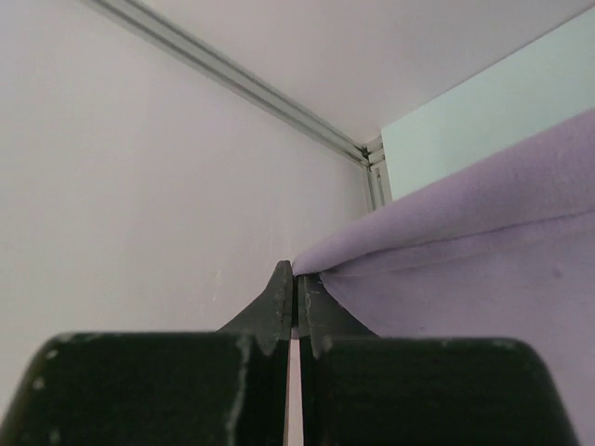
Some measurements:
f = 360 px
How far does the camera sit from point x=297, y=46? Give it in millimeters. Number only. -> 548
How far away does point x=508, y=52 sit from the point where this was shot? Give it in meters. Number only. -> 0.583
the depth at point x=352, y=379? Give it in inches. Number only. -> 1.3
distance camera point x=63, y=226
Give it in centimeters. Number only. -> 33.8
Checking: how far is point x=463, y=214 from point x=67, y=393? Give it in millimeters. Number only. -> 141
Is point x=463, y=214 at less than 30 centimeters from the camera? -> Yep
